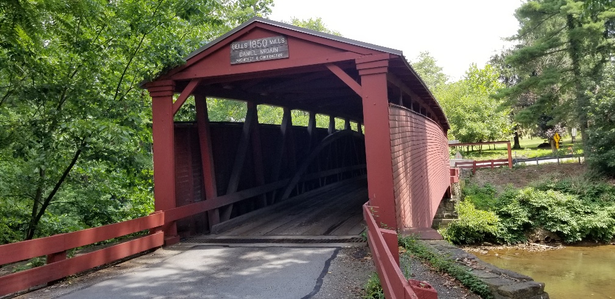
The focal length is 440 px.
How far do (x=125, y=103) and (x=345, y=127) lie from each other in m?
12.6

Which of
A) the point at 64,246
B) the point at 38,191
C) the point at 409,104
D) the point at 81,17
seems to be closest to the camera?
the point at 64,246

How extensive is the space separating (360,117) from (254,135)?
9883mm

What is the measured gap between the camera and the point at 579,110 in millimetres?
23078

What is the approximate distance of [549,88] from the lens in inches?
1226

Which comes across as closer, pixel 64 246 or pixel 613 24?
pixel 64 246

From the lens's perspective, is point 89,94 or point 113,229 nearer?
point 113,229

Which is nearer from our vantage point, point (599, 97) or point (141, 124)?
point (141, 124)

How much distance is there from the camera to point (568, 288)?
1263 centimetres

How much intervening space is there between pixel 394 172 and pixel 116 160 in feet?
14.9

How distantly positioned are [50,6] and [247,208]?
18.5ft

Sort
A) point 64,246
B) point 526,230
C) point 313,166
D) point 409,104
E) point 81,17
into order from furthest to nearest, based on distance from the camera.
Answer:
point 526,230 → point 313,166 → point 409,104 → point 81,17 → point 64,246

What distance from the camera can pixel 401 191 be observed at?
7.28 m

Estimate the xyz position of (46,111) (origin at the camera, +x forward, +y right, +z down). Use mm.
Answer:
(6746, -3968, -580)

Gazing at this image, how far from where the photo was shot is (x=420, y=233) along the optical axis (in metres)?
7.26

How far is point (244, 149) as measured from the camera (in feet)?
29.4

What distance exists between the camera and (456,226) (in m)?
18.7

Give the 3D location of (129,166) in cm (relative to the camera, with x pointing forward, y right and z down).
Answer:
(758, -304, 29)

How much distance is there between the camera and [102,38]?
7.60m

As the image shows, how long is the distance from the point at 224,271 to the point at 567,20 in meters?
24.9

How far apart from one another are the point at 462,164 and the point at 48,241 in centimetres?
2866

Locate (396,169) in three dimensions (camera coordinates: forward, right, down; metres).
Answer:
(6.89, 1.38, 0.31)

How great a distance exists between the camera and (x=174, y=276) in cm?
537
